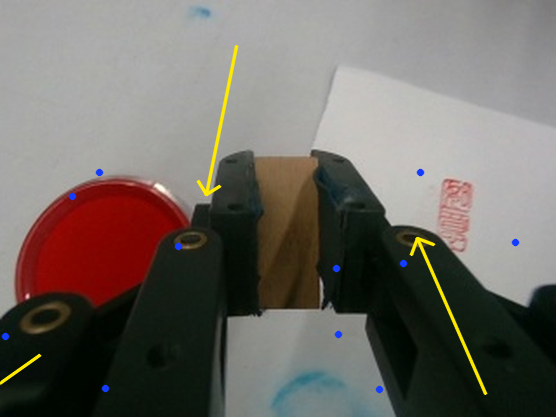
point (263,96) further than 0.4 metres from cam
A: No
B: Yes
A
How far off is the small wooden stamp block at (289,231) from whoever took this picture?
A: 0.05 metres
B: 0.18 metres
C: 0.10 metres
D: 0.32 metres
C
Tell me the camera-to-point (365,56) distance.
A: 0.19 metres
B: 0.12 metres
A
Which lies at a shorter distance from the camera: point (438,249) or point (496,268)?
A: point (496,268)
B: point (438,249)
B
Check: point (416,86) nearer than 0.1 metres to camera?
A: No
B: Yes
A
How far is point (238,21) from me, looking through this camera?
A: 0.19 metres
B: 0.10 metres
A
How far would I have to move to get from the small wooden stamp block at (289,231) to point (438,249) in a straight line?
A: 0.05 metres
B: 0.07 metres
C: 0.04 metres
C
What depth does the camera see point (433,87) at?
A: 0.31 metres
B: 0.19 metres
B
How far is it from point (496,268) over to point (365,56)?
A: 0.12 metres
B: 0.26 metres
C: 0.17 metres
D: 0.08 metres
A
